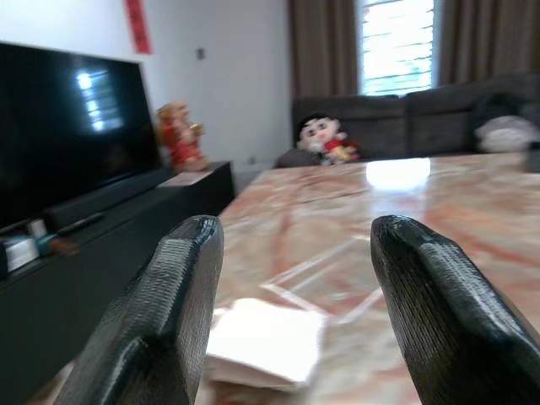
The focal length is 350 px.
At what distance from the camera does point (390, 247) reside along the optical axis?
0.287 feet

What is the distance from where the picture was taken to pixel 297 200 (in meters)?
0.772

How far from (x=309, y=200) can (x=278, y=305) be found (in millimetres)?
401

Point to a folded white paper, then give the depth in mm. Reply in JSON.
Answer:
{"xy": [266, 342], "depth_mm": 298}

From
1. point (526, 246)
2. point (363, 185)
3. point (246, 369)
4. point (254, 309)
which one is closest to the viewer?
point (246, 369)

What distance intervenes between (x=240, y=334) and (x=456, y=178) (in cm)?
72.0

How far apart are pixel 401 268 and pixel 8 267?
1.096 m

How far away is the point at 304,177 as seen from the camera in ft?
3.149

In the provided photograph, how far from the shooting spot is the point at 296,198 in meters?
0.788

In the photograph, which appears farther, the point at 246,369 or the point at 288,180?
the point at 288,180

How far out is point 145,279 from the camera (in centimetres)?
6.3

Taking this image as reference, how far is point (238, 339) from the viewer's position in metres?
0.297

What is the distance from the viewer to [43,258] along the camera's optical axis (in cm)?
99.5

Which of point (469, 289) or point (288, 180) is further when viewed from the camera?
point (288, 180)

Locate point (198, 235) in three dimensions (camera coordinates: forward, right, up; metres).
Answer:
(0.078, -0.017, -0.008)

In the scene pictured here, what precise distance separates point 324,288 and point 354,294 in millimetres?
37

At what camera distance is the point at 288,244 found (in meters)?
0.545

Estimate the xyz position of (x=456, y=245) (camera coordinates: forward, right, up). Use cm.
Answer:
(7.3, 4.0, -1.0)
